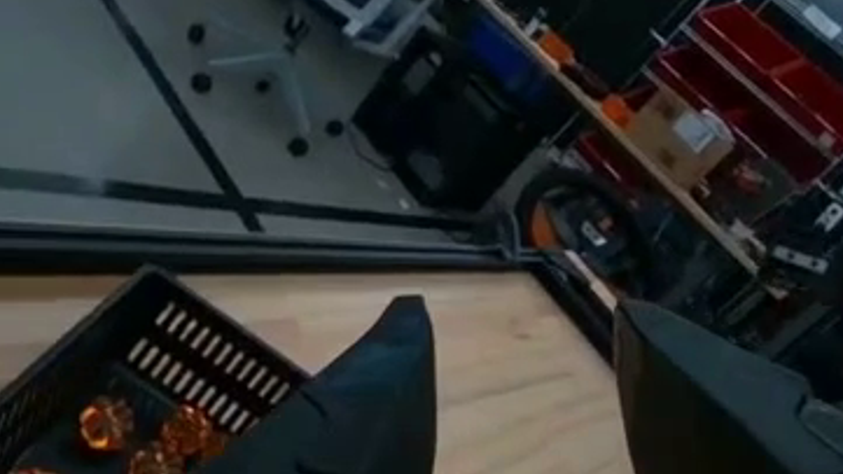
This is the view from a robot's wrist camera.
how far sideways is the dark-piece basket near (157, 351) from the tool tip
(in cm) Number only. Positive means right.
-16.8
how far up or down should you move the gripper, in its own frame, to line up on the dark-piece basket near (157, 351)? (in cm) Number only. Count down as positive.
13.9
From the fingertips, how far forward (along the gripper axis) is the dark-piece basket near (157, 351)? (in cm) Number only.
23.2
